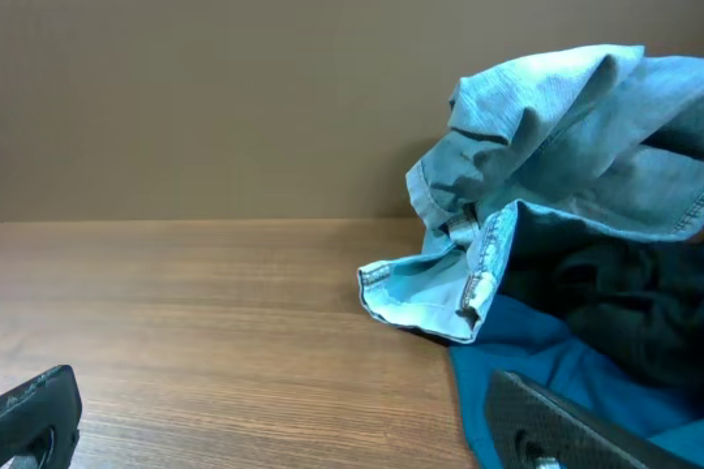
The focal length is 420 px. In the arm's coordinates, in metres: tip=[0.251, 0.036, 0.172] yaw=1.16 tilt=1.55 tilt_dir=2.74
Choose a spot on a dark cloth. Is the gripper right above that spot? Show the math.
Dark cloth: pixel (625, 288)
Going straight down, the gripper lands: below the picture
Gap right in the picture ≈ 0.234 m
Gap up in the picture ≈ 0.192 m
Picture right, in the arm's axes = (cos(yaw), sin(yaw)) = (cos(1.16), sin(1.16)) = (0.399, 0.917)
Picture up, in the arm's axes = (-sin(yaw), cos(yaw)) = (-0.917, 0.399)
Move = gap right × picture right + gap up × picture up = 0.234 × (0.399, 0.917) + 0.192 × (-0.917, 0.399) = (-0.083, 0.291) m
Goal = tip + move = (0.251, 0.036) + (-0.083, 0.291) = (0.168, 0.327) m
Distance to move = √((-0.083)² + 0.291²) = 0.303 m
Lined up (within 0.02 m)? 0.303 ≥ 0.02, so no
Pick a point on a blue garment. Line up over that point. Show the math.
Blue garment: pixel (526, 344)
Going straight down, the gripper lands: below the picture
Gap right in the picture ≈ 0.165 m
Gap up in the picture ≈ 0.187 m
Picture right, in the arm's axes = (cos(yaw), sin(yaw)) = (cos(1.16), sin(1.16)) = (0.399, 0.917)
Picture up, in the arm's axes = (-sin(yaw), cos(yaw)) = (-0.917, 0.399)
Move = gap right × picture right + gap up × picture up = 0.165 × (0.399, 0.917) + 0.187 × (-0.917, 0.399) = (-0.106, 0.226) m
Goal = tip + move = (0.251, 0.036) + (-0.106, 0.226) = (0.145, 0.262) m
Distance to move = √((-0.106)² + 0.226²) = 0.250 m
Lined up before moving (within 0.02 m)? 0.250 ≥ 0.02, so no
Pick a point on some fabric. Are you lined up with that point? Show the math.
Fabric: pixel (570, 160)
Going straight down, the gripper lands: below the picture
Gap right in the picture ≈ 0.245 m
Gap up in the picture ≈ 0.302 m
Picture right, in the arm's axes = (cos(yaw), sin(yaw)) = (cos(1.16), sin(1.16)) = (0.399, 0.917)
Picture up, in the arm's axes = (-sin(yaw), cos(yaw)) = (-0.917, 0.399)
Move = gap right × picture right + gap up × picture up = 0.245 × (0.399, 0.917) + 0.302 × (-0.917, 0.399) = (-0.179, 0.345) m
Goal = tip + move = (0.251, 0.036) + (-0.179, 0.345) = (0.072, 0.381) m
Distance to move = √((-0.179)² + 0.345²) = 0.389 m
Lined up (within 0.02 m)? 0.389 ≥ 0.02, so no
